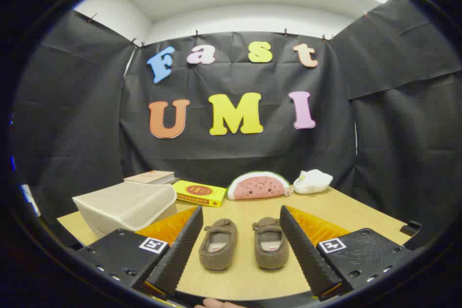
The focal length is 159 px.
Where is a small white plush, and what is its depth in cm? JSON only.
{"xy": [313, 181], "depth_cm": 68.0}
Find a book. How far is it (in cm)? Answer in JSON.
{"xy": [150, 177], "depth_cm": 67.2}
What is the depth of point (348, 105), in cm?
100.2
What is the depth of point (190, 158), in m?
1.020
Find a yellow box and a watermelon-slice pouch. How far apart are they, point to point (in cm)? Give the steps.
Yellow box: at (200, 193), depth ~ 65.2 cm
Watermelon-slice pouch: at (258, 186), depth ~ 69.1 cm
Offset across the image ~ 26.6 cm
Depth offset = 69.1 - 65.2 = 3.9 cm
Distance = sqrt(offset across the image**2 + depth offset**2) = sqrt(26.6**2 + 3.9**2) = 26.9 cm
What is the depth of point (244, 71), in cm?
108.6
